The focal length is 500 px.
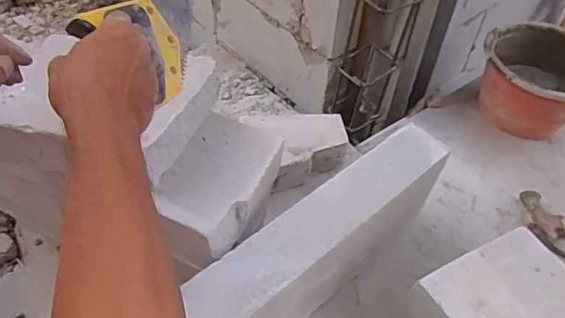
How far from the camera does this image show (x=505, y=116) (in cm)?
107.4

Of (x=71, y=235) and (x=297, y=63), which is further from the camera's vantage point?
(x=297, y=63)

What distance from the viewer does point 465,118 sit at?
113.1cm

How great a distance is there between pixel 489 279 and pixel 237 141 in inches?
14.05

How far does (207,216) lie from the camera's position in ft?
1.98

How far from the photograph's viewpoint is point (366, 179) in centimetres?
71.4

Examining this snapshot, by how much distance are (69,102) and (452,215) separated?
0.76m

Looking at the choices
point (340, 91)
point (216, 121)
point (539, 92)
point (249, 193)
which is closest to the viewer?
point (249, 193)

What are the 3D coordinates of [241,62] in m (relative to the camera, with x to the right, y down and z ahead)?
(-0.104, -0.238, 1.221)

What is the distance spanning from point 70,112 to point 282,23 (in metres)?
0.82

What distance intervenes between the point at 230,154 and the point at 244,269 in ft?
0.52

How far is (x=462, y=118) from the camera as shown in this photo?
44.42 inches

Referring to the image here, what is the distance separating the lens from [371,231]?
73.0cm

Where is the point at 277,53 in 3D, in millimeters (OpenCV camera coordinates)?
(-16, -251, 1190)

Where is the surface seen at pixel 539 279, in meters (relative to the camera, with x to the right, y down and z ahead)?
(0.317, 0.148, 0.705)

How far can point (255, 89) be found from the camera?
114.9 centimetres

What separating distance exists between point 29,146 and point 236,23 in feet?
2.55

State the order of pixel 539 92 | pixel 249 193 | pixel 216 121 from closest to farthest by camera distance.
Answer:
pixel 249 193 → pixel 216 121 → pixel 539 92

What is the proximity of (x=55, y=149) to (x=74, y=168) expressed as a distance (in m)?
0.29

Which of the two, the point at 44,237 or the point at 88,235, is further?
the point at 44,237

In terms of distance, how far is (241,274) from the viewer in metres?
0.59

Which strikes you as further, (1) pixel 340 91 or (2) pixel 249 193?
(1) pixel 340 91

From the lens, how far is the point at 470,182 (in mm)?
996
